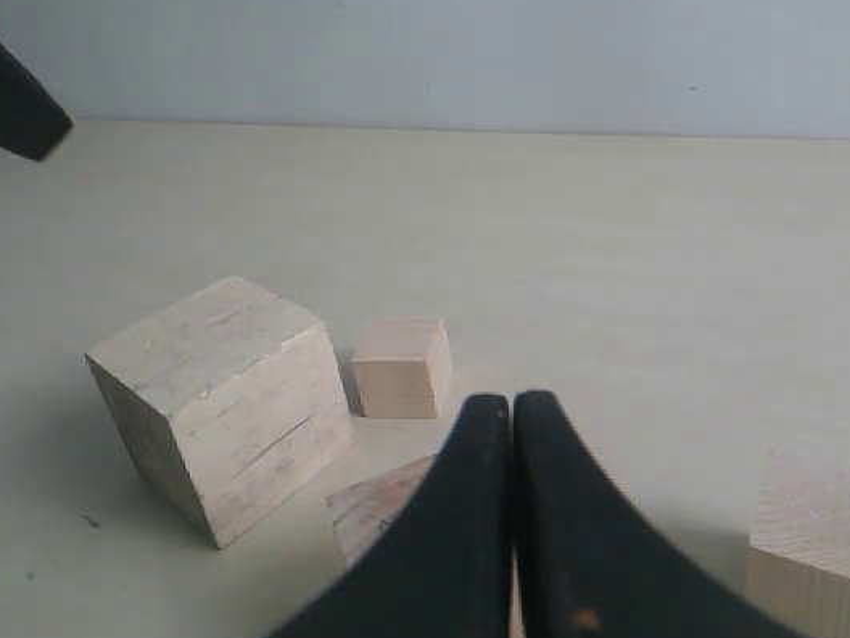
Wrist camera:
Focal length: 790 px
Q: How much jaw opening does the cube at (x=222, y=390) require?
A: around 11.0 cm
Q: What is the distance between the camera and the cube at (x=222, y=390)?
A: around 34.1 cm
